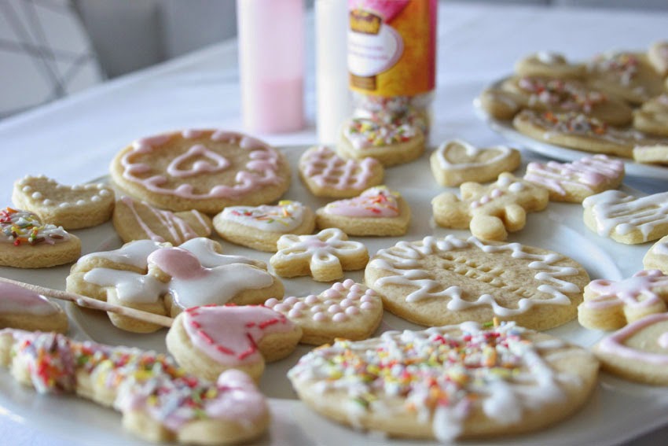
Along its longest axis, the heart-shaped cookie at [231, 338] measures 0.040 m.
The distance from the camera to the cookie with pink dot icing at [201, 171] is 0.485 m.
